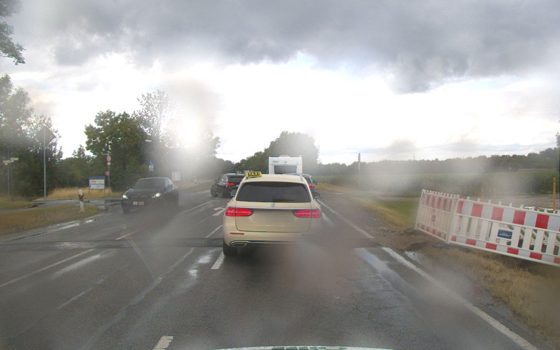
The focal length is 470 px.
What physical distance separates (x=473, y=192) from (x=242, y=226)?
1496 inches

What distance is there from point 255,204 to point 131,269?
7.27 feet

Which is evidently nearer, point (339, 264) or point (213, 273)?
point (213, 273)

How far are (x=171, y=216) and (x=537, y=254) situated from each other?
12054 mm

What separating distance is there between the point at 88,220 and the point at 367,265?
12.6 m

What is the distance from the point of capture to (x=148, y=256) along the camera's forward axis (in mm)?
8635

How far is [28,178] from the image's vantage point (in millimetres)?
58066

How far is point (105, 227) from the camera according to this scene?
14273 mm

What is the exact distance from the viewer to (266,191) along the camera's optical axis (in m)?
7.75

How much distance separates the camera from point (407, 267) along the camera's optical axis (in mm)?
7737

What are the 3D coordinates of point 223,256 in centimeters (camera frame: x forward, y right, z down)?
(797, -104, 136)

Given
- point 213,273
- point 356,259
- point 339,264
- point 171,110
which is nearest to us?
point 213,273

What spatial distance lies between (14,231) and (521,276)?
1302cm

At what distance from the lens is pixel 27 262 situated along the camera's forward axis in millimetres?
8512

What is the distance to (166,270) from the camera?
24.4ft

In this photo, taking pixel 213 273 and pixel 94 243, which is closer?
pixel 213 273

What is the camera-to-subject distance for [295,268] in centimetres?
759

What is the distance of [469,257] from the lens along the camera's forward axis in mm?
8368

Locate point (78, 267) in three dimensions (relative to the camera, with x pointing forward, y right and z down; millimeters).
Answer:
(7945, -3471, 1527)

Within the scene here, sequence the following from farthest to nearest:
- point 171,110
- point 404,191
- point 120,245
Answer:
point 171,110 → point 404,191 → point 120,245

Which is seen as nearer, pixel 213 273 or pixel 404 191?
pixel 213 273

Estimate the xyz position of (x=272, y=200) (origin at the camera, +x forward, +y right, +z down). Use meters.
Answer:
(7.74, -0.19, 0.45)

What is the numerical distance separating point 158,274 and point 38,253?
3.97 m
